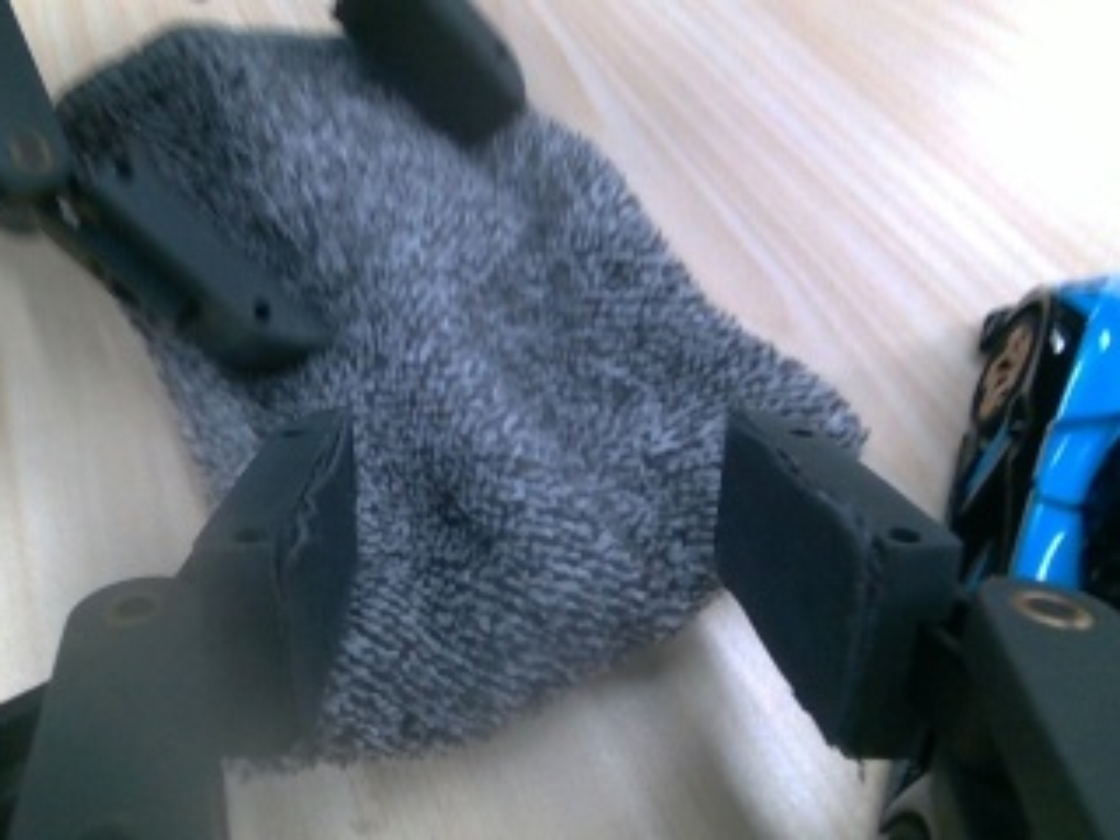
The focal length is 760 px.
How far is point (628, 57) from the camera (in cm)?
20.4
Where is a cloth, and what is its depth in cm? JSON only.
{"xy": [502, 404], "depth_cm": 10.9}
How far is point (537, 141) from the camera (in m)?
0.156
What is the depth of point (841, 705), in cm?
7.3
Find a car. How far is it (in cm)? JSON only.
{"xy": [1097, 439], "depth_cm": 11.2}
